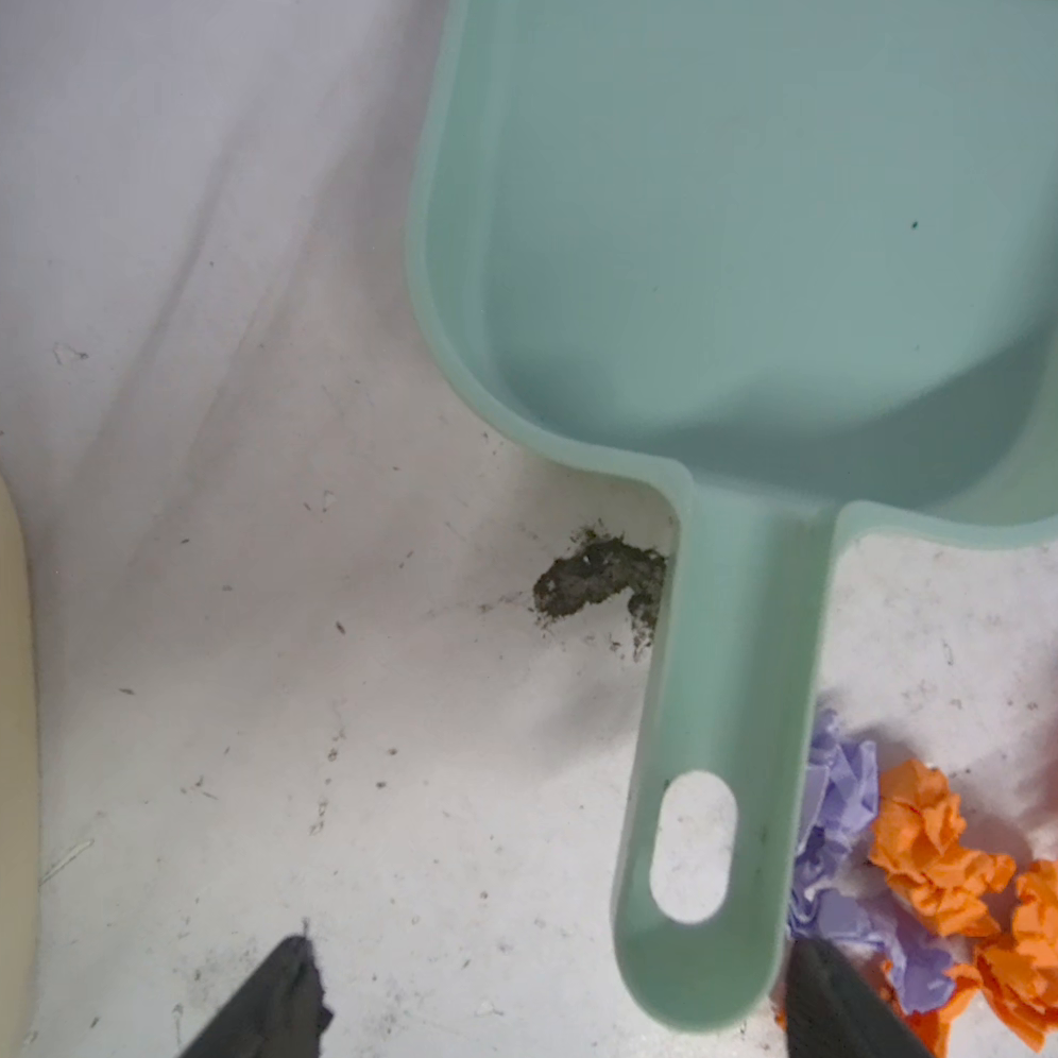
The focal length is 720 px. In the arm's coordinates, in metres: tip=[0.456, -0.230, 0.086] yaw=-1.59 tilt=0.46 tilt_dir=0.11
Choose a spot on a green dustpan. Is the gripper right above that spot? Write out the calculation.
Green dustpan: pixel (808, 218)
Where the gripper would land: (572, 816)
Error right in the image ≈ 0.051 m
Error up in the image ≈ 0.120 m
Image right, in the arm's axes = (cos(yaw), sin(yaw)) = (cos(-1.59), sin(-1.59)) = (-0.019, -1.000)
Image up, in the arm's axes = (-sin(yaw), cos(yaw)) = (1.000, -0.019)
Move = error right × image right + error up × image up = 0.051 × (-0.019, -1.000) + 0.120 × (1.000, -0.019) = (0.119, -0.053) m
Target = tip + move = (0.456, -0.230) + (0.119, -0.053) = (0.575, -0.283) m
Distance to move = √(0.119² + (-0.053)²) = 0.130 m
Lined up (within 0.02 m)? 0.130 ≥ 0.02, so no
